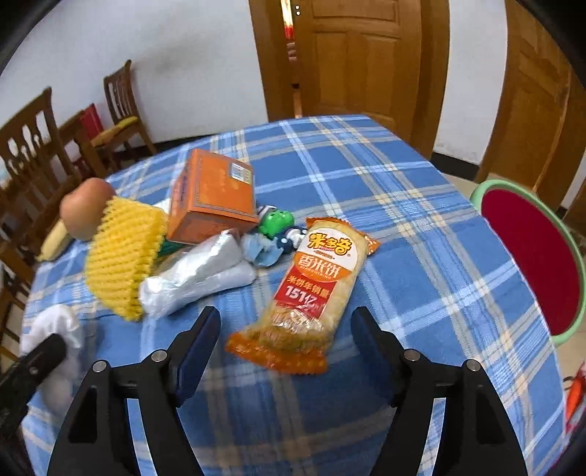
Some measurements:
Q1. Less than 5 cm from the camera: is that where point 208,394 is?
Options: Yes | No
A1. No

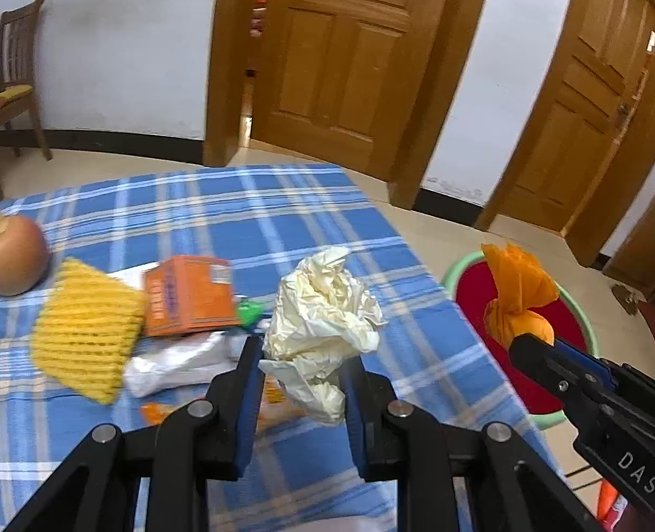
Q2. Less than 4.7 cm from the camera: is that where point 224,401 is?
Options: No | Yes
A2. No

